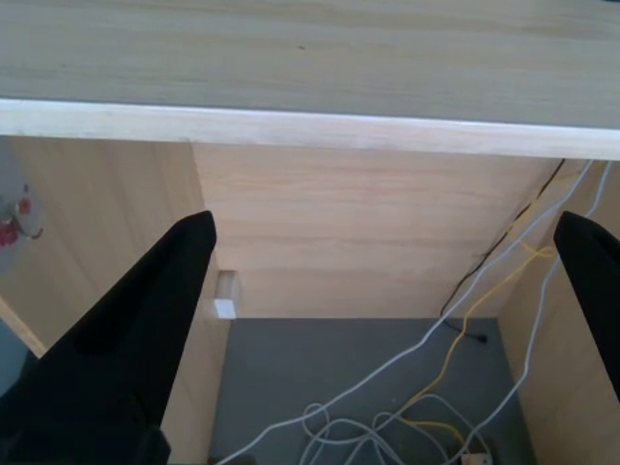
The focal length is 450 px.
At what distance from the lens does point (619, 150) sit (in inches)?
8.73

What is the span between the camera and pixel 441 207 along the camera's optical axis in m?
0.906

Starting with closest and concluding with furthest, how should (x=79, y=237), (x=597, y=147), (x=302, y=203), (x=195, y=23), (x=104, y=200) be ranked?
(x=597, y=147)
(x=195, y=23)
(x=79, y=237)
(x=104, y=200)
(x=302, y=203)

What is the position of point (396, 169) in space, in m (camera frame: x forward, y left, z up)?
(0.844, -0.164, 0.118)

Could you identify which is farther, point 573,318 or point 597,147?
point 573,318

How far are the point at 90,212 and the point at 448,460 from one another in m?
0.921

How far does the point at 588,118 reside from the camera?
0.718 ft

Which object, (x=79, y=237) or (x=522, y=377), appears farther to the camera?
(x=522, y=377)

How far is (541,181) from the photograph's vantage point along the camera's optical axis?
33.19 inches

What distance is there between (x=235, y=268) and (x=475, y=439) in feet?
2.241

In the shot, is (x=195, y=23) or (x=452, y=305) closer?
(x=195, y=23)

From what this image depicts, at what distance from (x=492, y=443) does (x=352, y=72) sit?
1036mm

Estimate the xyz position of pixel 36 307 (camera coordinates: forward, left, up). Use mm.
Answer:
(362, 209, -58)

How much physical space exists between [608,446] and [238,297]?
813mm

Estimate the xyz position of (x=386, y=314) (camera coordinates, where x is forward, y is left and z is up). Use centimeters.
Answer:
(118.4, -20.6, -22.4)

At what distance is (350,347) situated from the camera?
3.711 feet

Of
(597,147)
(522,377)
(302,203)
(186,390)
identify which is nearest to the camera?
(597,147)

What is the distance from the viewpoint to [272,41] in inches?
10.08

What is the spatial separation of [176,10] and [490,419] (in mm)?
1075

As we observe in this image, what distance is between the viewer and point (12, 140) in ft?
1.117

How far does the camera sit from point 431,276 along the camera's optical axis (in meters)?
1.063

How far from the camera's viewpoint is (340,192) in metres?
0.883

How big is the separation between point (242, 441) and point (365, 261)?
483 mm
